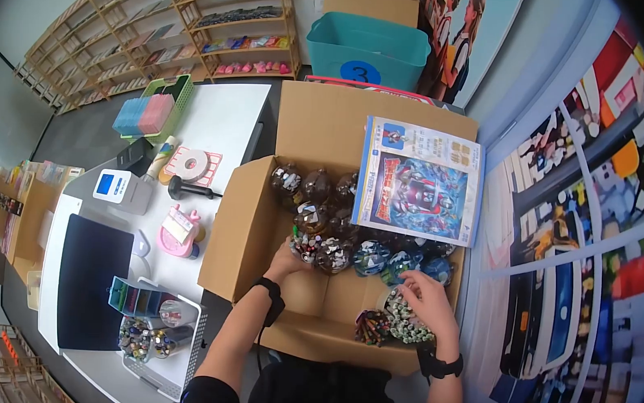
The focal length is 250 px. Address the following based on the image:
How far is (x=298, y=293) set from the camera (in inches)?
25.55

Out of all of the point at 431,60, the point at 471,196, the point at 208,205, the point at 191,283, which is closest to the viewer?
the point at 471,196

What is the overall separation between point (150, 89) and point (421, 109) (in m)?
1.119

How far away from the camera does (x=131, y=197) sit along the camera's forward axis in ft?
2.143

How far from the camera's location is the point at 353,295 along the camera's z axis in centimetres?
64.9

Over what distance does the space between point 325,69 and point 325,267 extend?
0.666 metres

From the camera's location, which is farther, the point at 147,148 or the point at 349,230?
the point at 147,148

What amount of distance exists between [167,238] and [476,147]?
856mm

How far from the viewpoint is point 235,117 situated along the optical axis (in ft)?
2.821

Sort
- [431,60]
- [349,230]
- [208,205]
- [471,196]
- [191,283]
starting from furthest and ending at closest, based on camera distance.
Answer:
[431,60], [208,205], [191,283], [349,230], [471,196]

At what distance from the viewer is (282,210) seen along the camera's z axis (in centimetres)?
74.1

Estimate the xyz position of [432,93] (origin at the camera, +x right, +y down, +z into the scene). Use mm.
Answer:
(432, -427, 842)

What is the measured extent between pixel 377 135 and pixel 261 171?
0.295 m

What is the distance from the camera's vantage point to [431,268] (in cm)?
52.8

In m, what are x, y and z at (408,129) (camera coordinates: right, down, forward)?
(0.184, -0.153, 0.491)

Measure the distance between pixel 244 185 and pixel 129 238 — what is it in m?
0.391

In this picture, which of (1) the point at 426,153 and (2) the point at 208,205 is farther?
(2) the point at 208,205

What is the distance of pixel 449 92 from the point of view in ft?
2.265

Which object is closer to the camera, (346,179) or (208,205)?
(346,179)

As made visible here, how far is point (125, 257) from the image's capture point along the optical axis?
1.851ft

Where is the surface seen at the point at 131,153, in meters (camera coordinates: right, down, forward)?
(-0.701, -0.201, 0.724)

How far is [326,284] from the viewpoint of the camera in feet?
2.172

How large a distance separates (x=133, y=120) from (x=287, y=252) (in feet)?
2.554
